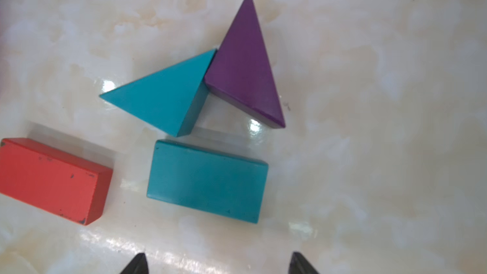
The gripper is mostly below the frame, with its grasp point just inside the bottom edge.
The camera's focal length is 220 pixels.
fingertips to the purple triangle, full move in tool frame pls
(Unit: inches)
=> The fingertips need to go 0.5 in to the right, 2.9 in up and 1.5 in forward.
Looking through the gripper camera, what's the vertical distance between the gripper's aim line and the teal brick, in inches?
=> Roughly 0.8 in up.
Find the distance between the teal brick and the camera. (Unit: inches)
=> Maybe 4.5 in.
